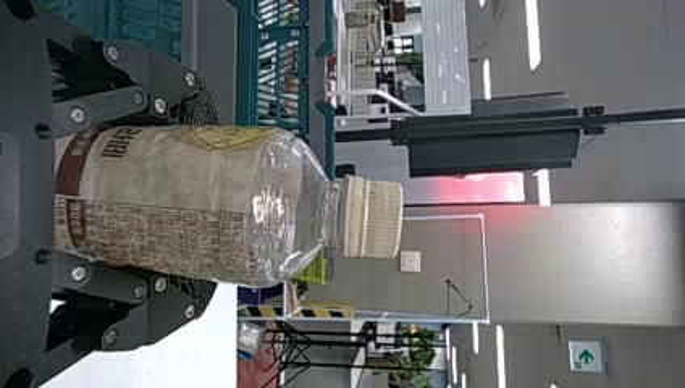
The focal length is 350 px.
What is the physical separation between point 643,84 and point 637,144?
1.314 feet

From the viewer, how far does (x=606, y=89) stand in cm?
275.6

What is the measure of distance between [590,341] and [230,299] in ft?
10.48

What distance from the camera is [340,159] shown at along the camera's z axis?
95.16 inches

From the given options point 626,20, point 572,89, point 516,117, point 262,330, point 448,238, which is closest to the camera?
point 516,117

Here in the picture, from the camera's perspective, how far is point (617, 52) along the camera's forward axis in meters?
2.65

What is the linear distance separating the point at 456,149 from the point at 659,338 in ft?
6.43

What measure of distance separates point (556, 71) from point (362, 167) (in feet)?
8.73

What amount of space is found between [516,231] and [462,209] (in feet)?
1.10

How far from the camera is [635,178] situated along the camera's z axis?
237.3 centimetres

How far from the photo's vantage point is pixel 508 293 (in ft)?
6.85

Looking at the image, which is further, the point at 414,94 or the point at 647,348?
the point at 414,94

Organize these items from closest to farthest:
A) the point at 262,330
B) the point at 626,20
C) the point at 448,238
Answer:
the point at 448,238
the point at 262,330
the point at 626,20

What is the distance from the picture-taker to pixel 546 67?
387.4 centimetres

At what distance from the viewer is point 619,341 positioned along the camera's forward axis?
258.5cm

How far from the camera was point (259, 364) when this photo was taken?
2.73m

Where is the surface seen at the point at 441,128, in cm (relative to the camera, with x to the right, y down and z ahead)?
(39.9, -27.2, 148.9)

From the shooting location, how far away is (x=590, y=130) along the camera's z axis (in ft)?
4.60

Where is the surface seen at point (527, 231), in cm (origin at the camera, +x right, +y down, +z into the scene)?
(108.1, 23.8, 210.1)

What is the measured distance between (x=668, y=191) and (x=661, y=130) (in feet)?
1.29

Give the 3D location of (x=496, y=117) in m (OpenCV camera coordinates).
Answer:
(0.633, -0.320, 1.485)

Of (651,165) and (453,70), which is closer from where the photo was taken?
(453,70)

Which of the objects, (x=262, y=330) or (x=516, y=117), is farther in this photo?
(x=262, y=330)
